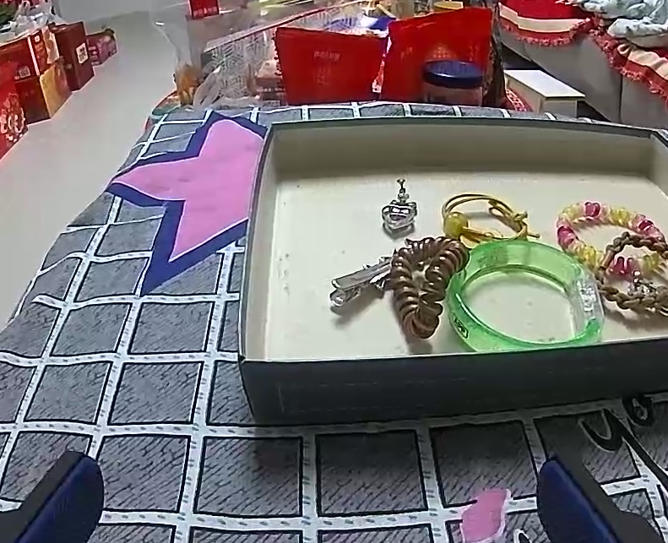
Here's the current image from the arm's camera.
Do you think the point at (176,500) or the point at (459,71) is closer to the camera?
the point at (176,500)

Do you think the point at (92,406) or the point at (439,147) is closer to the camera?
the point at (92,406)

Do you think the point at (451,480) or the point at (187,105) is closer to the camera?
the point at (451,480)

Checking: how far is the point at (395,319) from my camera right now (cm)? A rough figure will do.
23 centimetres

